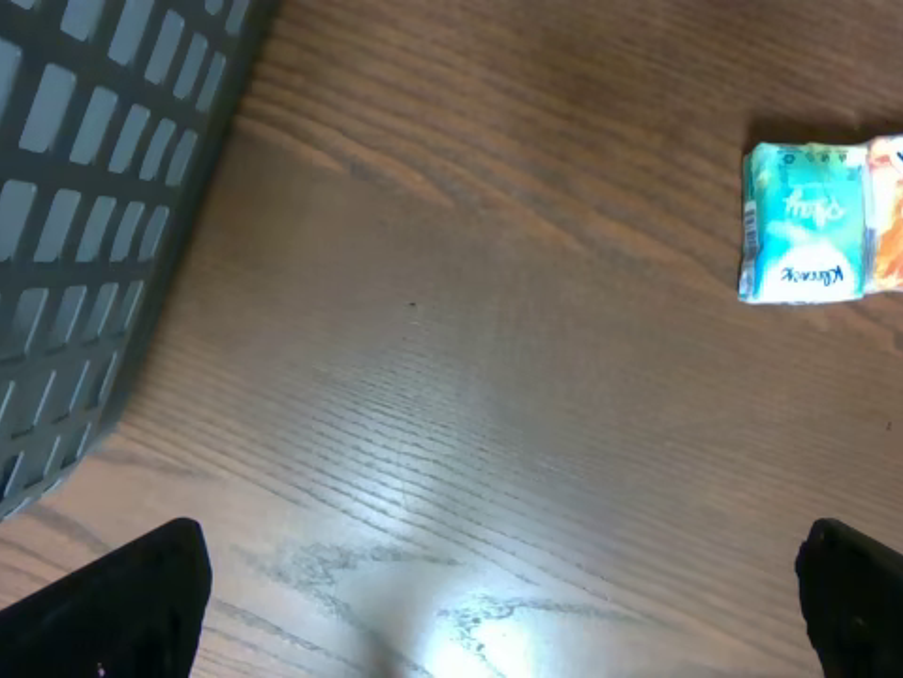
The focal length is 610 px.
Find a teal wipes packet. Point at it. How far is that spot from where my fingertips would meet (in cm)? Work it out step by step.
Where the fingertips would meet: at (492, 557), depth ≈ 9.5 cm
Teal wipes packet: at (804, 179), depth ≈ 28.2 cm
Ahead = object depth - fingertip depth = 28.2 - 9.5 = 18.7 cm
Right of the fingertips ≈ 14.3 cm
Down from the fingertips ≈ -10.8 cm
Straight-line distance = √(ahead² + right² + down²) = √(18.7² + 14.3² + (-10.8)²) = 25.9 cm
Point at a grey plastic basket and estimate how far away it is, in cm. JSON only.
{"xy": [64, 96], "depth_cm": 18.3}
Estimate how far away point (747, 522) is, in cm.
33.0
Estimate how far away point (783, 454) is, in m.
0.326
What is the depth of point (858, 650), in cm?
8.2
